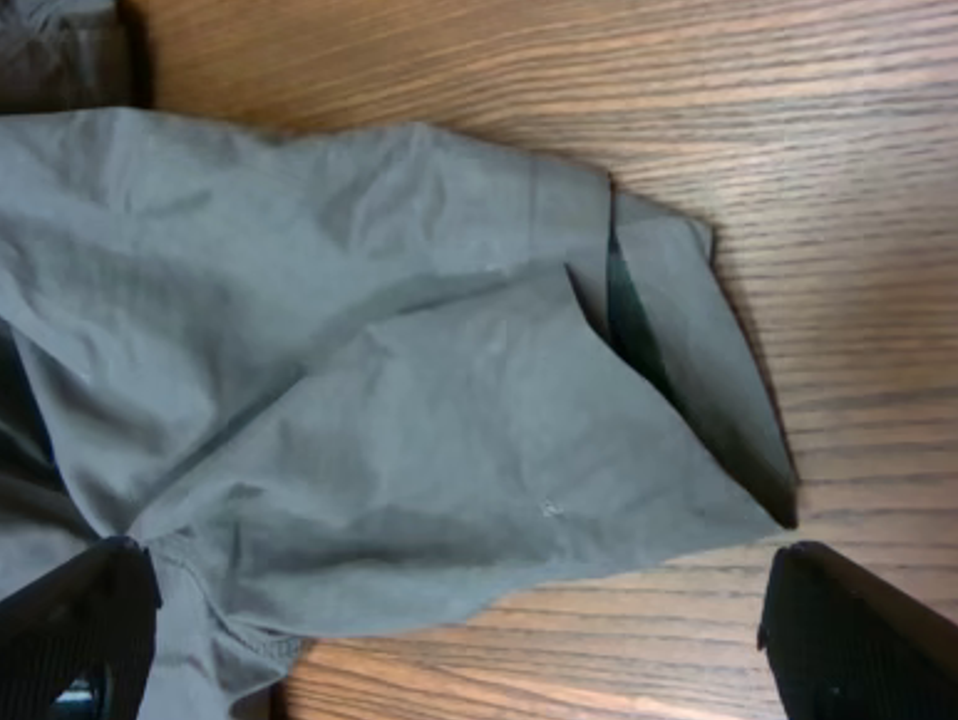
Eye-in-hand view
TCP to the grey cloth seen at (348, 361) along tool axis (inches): 7.1
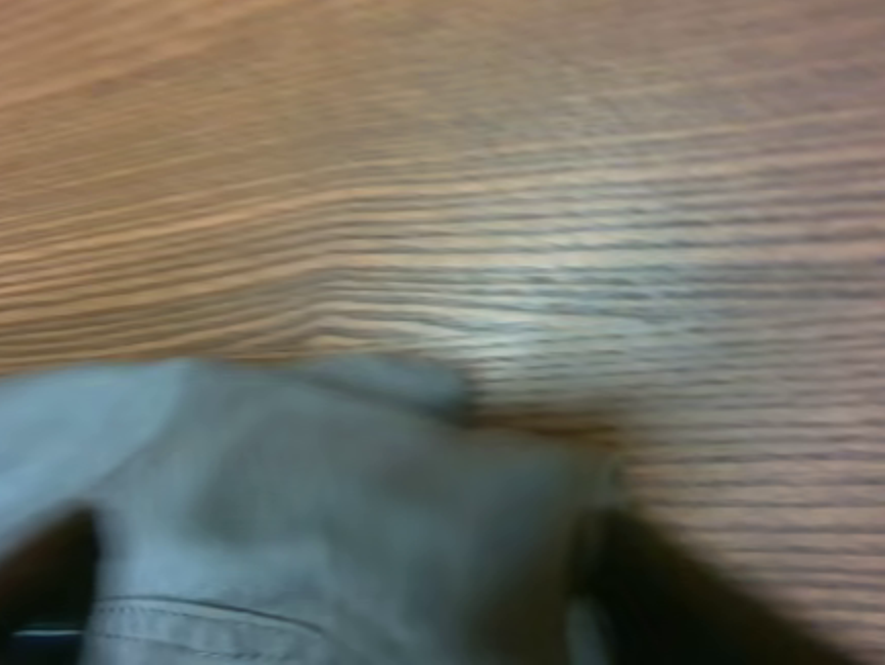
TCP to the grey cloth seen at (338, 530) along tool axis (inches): 2.3
